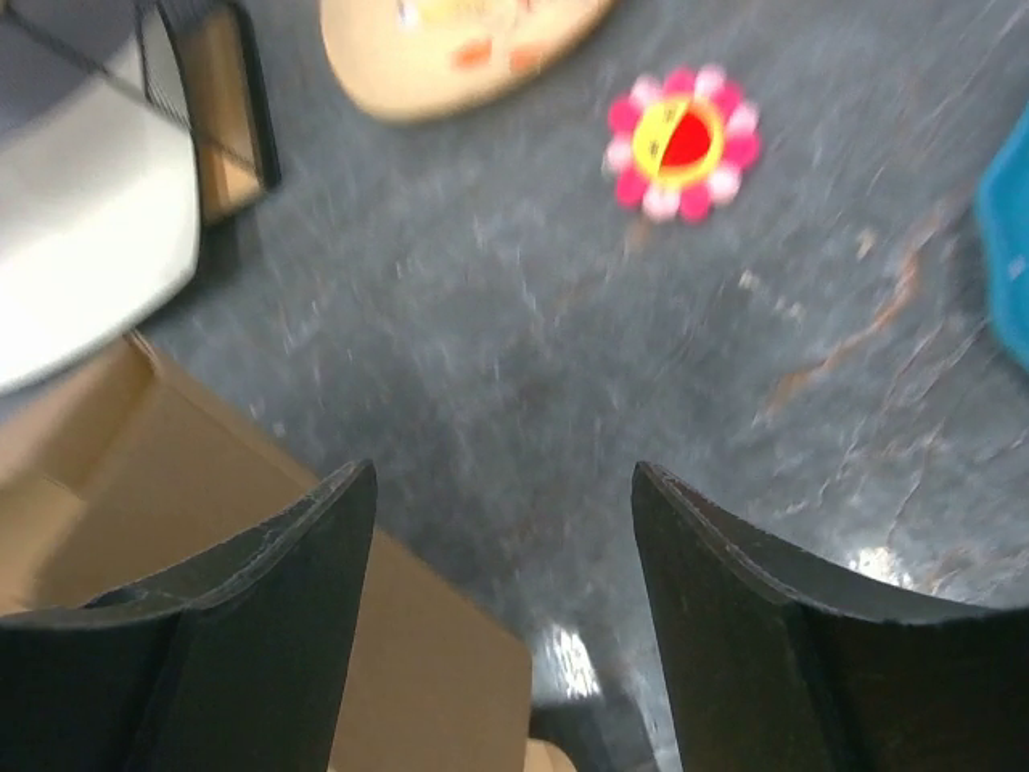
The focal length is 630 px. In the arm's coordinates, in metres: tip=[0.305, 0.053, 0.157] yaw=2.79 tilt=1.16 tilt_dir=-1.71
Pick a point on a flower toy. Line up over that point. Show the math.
Flower toy: pixel (684, 145)
Going straight down, the gripper lands at: (645, 506)
Offset right in the picture ≈ 0.032 m
Offset up in the picture ≈ 0.154 m
Picture right, in the arm's axes = (cos(yaw), sin(yaw)) = (cos(2.79), sin(2.79)) = (-0.939, 0.344)
Picture up, in the arm's axes = (-sin(yaw), cos(yaw)) = (-0.344, -0.939)
Move = offset right × picture right + offset up × picture up = 0.032 × (-0.939, 0.344) + 0.154 × (-0.344, -0.939) = (-0.083, -0.134) m
Goal = tip + move = (0.305, 0.053) + (-0.083, -0.134) = (0.222, -0.081) m
Length of the move = √((-0.083)² + (-0.134)²) = 0.158 m
Lined up before the move (within 0.02 m)? 0.158 ≥ 0.02, so no
